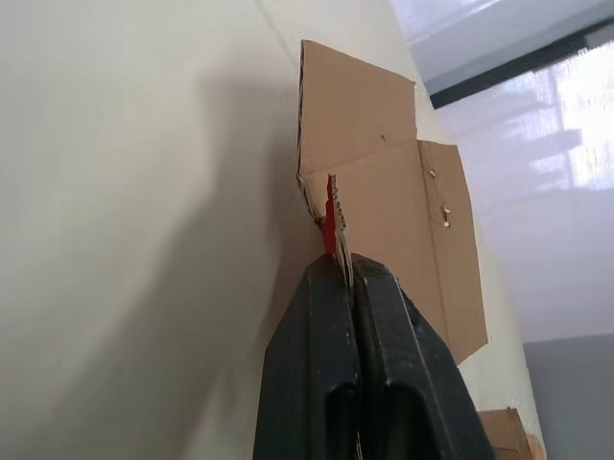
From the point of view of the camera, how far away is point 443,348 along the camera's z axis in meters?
0.063

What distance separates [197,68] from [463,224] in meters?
0.179

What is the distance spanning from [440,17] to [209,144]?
0.806 m

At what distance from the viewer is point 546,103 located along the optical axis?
2.620ft

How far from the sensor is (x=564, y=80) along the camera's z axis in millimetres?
769

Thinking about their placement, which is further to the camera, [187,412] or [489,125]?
[489,125]

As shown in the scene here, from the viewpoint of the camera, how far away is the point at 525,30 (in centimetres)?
75.2

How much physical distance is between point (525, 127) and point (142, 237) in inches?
36.68

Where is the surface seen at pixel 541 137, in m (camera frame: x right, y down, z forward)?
(0.520, -0.208, 0.833)

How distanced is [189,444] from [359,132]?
11.4cm

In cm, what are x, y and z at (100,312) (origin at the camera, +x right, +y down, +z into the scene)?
(-4.6, 1.8, 8.3)

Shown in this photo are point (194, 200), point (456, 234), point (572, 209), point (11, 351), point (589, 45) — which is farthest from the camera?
point (572, 209)

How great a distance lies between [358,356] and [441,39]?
87.6cm

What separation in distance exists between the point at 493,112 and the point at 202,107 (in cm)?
85.8

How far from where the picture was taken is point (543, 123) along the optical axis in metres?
0.819

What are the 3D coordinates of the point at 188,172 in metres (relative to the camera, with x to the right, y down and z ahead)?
(-0.037, -0.018, 0.115)

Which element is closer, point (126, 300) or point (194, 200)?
point (126, 300)

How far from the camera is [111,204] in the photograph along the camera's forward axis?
92 millimetres

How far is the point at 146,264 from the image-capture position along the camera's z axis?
9.4 centimetres

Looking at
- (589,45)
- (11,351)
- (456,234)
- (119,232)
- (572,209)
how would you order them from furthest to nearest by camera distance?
1. (572,209)
2. (589,45)
3. (456,234)
4. (119,232)
5. (11,351)

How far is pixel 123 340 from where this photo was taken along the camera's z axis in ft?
0.278

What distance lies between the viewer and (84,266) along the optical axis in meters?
0.083

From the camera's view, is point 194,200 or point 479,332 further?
point 479,332
